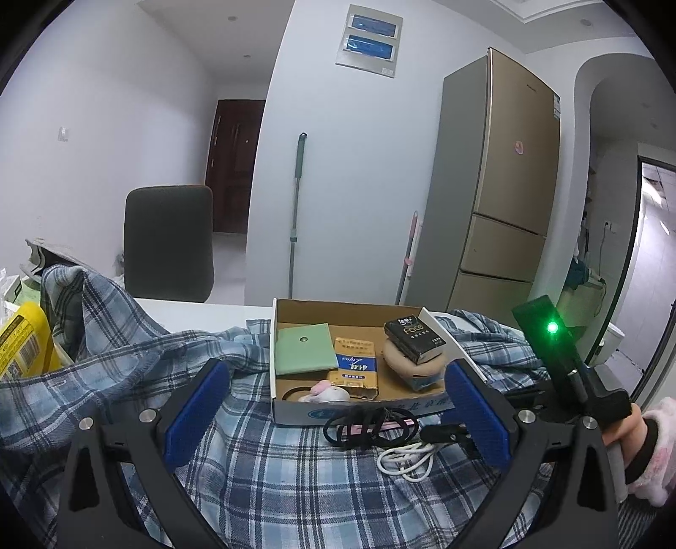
(1) Looking at this photo, would you say the point at (499, 342) is nearer to the camera than the point at (406, 395)?
Solution: No
(2) Looking at this photo, would you say the point at (461, 227) is nearer to the camera than the point at (242, 154)?
Solution: Yes
(3) Looking at this photo, would you say the point at (169, 212) is nearer to the camera than the point at (294, 466)?
Solution: No
(4) Between the point at (169, 212) and the point at (557, 261), what's the distance? Roughly is fine.
Solution: Approximately 77 inches
(5) depth from camera for the point at (557, 261)
Roughly is fine.
Solution: Approximately 45 inches
(6) How much distance lies between the point at (294, 466) and the point at (242, 154), point to point? Roughly is fine.
Solution: Approximately 159 inches
